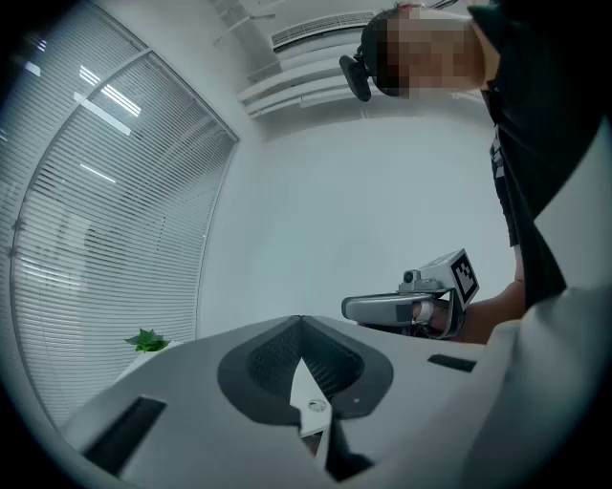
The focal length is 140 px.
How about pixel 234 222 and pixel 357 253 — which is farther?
pixel 234 222

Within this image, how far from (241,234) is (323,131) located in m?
1.24

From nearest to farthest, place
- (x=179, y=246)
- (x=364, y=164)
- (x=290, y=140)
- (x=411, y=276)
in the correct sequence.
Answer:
(x=411, y=276)
(x=179, y=246)
(x=364, y=164)
(x=290, y=140)

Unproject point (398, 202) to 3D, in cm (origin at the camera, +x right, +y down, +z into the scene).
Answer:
(60.7, -27.1, 82.3)

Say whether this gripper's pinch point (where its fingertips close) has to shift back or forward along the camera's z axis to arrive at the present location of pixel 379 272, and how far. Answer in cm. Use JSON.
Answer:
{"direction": "forward", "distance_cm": 65.8}

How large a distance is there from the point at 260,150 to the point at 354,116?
1056mm

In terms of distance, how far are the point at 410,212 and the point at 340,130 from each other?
0.99 meters

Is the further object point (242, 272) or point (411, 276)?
point (242, 272)

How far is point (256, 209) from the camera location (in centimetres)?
115.6

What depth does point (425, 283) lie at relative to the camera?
0.513 ft

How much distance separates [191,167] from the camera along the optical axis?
764 millimetres

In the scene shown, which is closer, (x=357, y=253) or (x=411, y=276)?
(x=411, y=276)

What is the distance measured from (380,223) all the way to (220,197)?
3.831 ft

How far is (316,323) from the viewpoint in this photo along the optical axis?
90 millimetres

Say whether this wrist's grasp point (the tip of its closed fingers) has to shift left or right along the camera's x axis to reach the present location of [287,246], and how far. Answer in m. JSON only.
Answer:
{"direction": "left", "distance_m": 0.128}

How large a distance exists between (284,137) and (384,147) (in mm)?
1008

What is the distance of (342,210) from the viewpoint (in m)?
0.93

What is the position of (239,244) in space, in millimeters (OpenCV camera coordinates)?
(-532, -3, 1119)

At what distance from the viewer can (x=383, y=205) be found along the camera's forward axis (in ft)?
2.79

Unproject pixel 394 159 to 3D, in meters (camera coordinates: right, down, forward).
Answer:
(0.681, -0.643, 0.899)

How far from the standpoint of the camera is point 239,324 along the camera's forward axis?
3.128 feet

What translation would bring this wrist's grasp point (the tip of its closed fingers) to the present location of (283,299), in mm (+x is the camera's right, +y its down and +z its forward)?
(-148, 310, 801)

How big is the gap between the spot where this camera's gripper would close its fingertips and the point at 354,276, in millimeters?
761

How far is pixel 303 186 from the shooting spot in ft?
3.51

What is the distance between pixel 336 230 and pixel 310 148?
0.83 meters

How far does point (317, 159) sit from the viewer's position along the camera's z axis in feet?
3.62

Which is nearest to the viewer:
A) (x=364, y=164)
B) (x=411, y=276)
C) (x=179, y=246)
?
(x=411, y=276)
